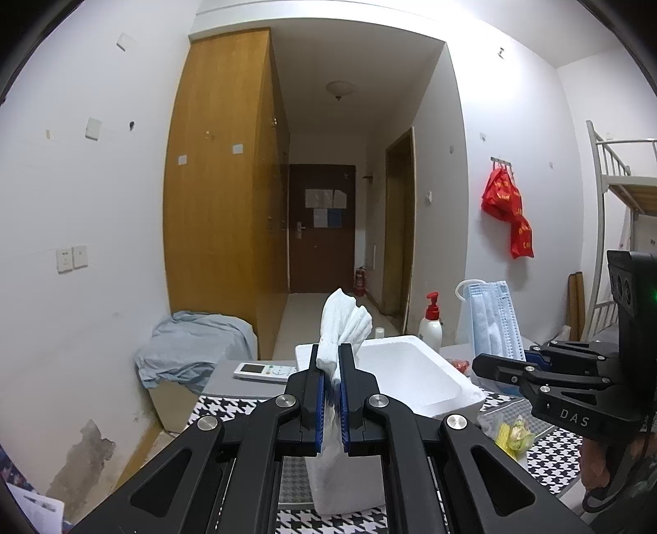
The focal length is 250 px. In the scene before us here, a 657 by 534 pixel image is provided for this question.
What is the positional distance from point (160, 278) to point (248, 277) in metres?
0.570

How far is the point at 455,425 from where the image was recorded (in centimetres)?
6.3

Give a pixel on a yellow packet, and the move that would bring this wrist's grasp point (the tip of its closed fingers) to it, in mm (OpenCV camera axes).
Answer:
(513, 437), offset (268, 187, 116)

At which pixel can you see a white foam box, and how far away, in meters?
(415, 373), 0.319 meters

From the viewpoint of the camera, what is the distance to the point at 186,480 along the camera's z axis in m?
0.041

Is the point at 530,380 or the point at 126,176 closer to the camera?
the point at 530,380

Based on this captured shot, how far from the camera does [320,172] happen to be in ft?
12.114

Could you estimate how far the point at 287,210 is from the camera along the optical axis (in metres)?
3.768

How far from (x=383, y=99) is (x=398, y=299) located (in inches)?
95.61

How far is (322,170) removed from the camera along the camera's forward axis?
3687mm

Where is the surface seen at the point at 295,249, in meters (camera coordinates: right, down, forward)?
(-0.544, -0.571, 3.926)

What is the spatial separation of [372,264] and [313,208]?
1264 millimetres

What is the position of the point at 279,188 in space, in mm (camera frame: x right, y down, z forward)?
(-565, -1083, 2637)

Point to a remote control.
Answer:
(264,371)

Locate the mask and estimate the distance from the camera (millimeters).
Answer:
[494,320], 178 millimeters

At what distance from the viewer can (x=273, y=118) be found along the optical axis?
1.768 meters

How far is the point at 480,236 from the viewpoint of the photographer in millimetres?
1368

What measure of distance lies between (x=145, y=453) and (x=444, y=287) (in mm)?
2157

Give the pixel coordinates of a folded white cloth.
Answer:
[343, 324]

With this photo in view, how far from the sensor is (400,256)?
294.7 cm

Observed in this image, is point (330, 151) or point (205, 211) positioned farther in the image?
point (330, 151)

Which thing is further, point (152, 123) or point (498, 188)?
point (498, 188)
